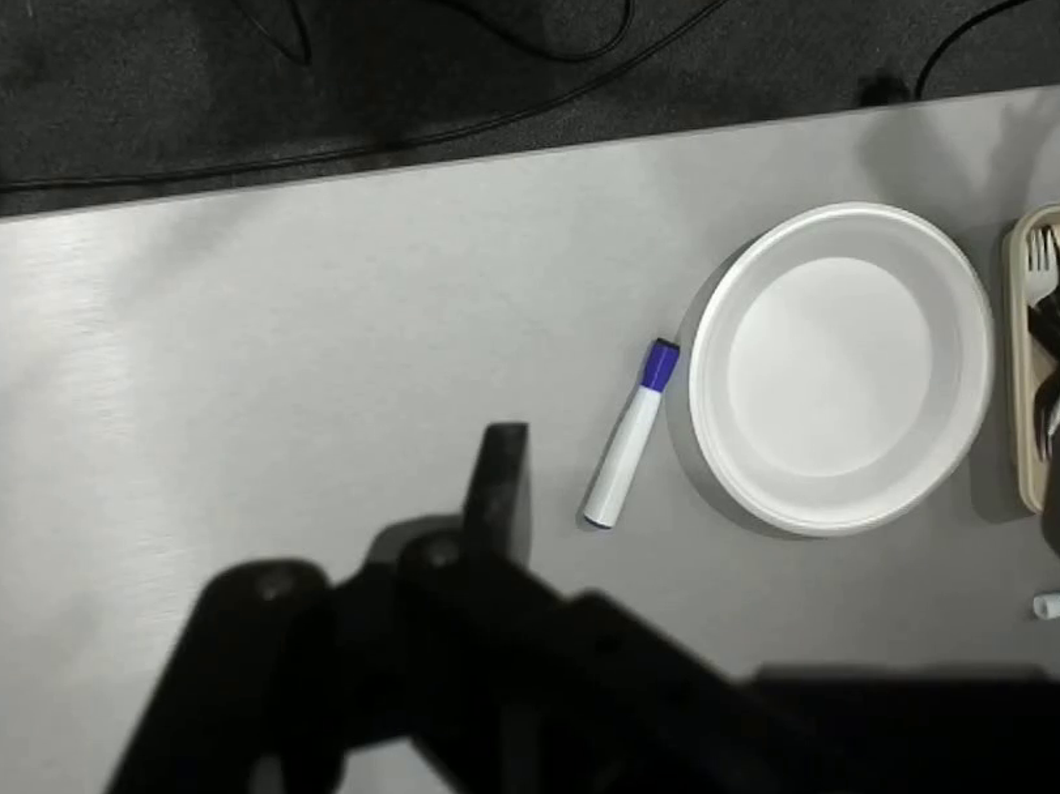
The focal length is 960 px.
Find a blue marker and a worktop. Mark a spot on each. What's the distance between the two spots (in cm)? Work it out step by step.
Blue marker: at (633, 435), depth ≈ 62.8 cm
Worktop: at (347, 355), depth ≈ 58.0 cm
Offset in the image plane ≈ 18.3 cm
Depth offset = 62.8 − 58.0 = 4.8 cm
Total distance = √(offset in the image plane² + depth offset²) = √(18.3² + 4.8²) = 18.9 cm
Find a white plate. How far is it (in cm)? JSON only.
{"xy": [838, 367], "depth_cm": 66.4}
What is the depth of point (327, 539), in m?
0.597
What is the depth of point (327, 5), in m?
1.218
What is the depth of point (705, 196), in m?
0.617
